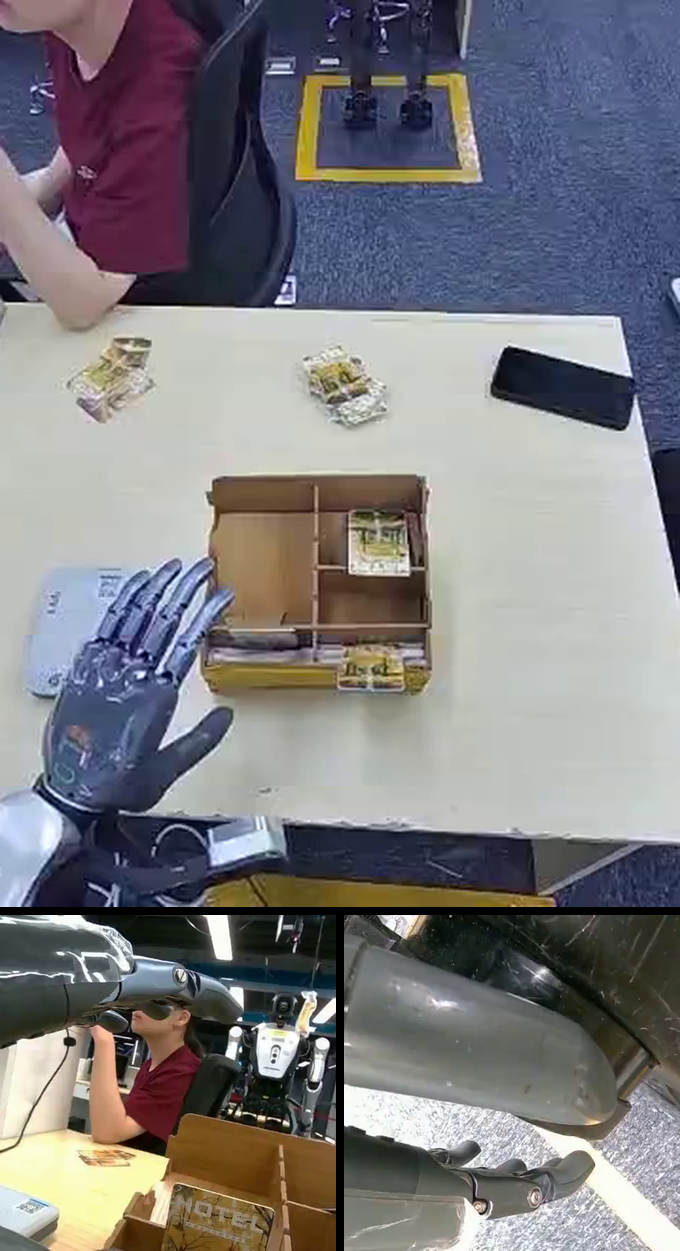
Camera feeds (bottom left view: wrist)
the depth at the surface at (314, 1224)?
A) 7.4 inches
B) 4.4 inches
A)
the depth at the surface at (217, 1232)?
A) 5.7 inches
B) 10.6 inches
A)
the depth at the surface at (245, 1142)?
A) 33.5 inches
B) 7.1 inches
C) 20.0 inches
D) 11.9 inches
D)
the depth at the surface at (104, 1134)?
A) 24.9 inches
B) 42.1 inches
A)
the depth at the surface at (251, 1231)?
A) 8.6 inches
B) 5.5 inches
B)
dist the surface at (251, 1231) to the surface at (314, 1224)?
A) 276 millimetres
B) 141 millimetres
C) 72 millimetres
C)
